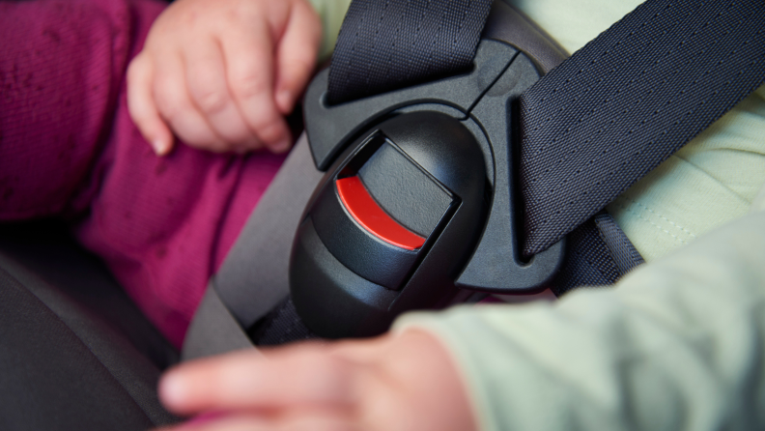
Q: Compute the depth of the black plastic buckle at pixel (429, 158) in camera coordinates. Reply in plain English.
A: Roughly 0.136 m.
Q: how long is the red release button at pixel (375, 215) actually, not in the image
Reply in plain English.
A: About 0.028 m.
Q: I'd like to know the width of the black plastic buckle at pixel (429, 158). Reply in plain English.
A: Approximately 0.081 m.
